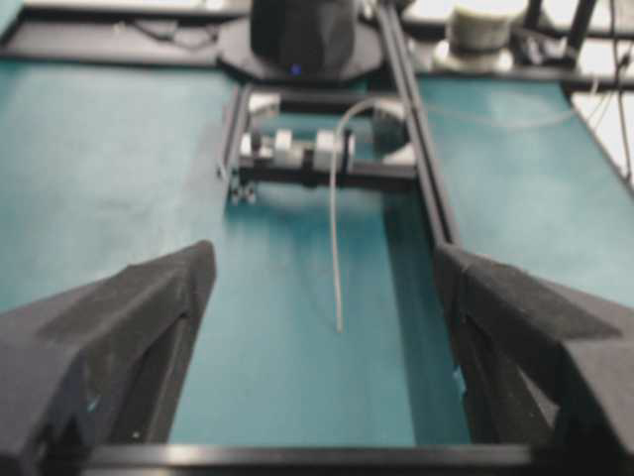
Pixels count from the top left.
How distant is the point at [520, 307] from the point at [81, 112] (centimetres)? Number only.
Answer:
61.8
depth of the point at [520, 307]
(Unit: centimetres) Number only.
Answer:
10.8
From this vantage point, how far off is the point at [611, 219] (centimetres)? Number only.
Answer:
55.2
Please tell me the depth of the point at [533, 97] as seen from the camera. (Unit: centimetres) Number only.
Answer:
72.7
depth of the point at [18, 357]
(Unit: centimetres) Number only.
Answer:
8.8
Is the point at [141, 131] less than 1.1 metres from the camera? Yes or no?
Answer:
Yes
